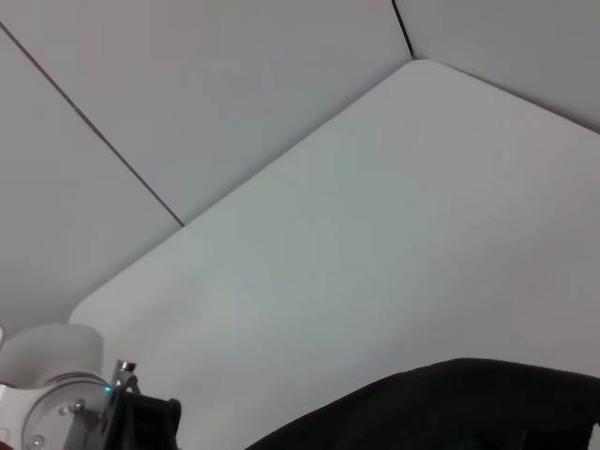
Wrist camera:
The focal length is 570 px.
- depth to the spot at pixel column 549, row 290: 18.3 inches
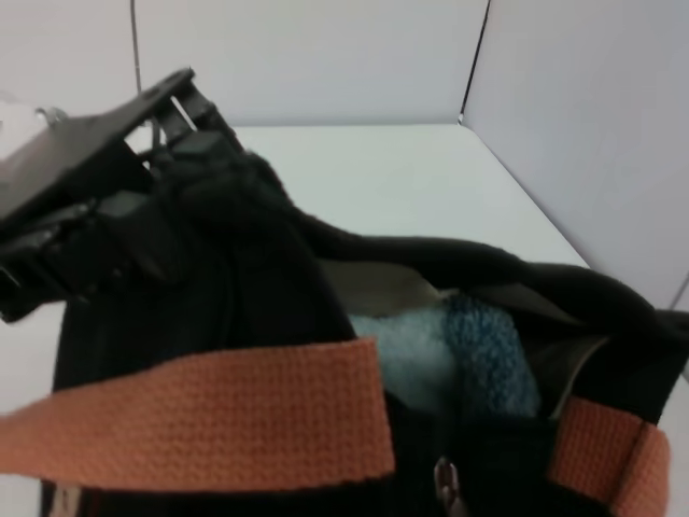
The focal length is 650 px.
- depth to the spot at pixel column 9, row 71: 25.8 inches
